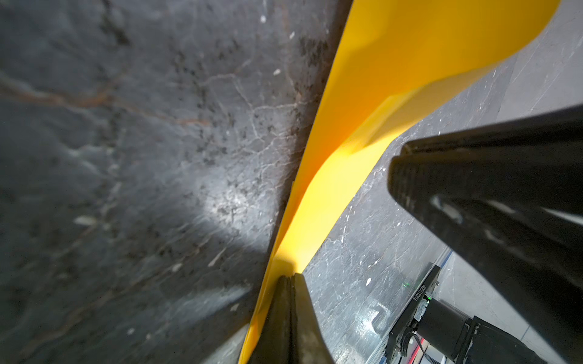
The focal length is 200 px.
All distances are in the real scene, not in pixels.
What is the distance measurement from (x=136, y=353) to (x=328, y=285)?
0.099 meters

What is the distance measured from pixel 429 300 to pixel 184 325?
42.4 centimetres

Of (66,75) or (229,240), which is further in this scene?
(229,240)

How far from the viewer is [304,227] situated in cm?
8.9

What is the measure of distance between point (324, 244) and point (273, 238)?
0.040m

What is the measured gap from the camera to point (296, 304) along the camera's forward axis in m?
0.073

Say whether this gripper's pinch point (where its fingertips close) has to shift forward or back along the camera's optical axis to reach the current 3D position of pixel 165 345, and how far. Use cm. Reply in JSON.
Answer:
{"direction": "back", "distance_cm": 2.9}

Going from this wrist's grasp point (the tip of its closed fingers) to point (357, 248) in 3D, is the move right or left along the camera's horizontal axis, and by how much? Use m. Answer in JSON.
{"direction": "right", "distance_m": 0.047}

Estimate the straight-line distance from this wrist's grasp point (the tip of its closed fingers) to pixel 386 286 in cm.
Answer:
17.3

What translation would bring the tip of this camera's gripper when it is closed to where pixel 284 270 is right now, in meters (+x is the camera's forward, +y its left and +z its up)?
(-0.003, 0.002, 0.010)

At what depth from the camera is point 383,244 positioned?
0.569 feet

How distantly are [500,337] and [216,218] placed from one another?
426mm

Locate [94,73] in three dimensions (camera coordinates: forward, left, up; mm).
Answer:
(39, 38, 18)

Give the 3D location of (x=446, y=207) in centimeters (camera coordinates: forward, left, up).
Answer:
(6.1, -4.6, -1.0)

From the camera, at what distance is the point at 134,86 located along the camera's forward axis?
0.143ft

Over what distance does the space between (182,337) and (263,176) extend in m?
0.058

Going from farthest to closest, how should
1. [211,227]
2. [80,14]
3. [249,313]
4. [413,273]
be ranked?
[413,273] > [249,313] > [211,227] > [80,14]

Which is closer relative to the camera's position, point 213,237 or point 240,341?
point 213,237

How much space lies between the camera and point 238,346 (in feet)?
0.290

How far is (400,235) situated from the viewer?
20.0 centimetres

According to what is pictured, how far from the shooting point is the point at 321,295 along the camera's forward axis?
0.413ft

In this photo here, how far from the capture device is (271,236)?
0.083 m

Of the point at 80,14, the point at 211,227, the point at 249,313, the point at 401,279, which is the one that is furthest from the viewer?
the point at 401,279

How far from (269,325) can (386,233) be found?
0.140 m

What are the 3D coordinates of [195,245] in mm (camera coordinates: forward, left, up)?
(62, 29, -21)

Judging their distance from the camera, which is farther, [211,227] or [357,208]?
[357,208]

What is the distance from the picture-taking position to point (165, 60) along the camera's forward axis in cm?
4.6
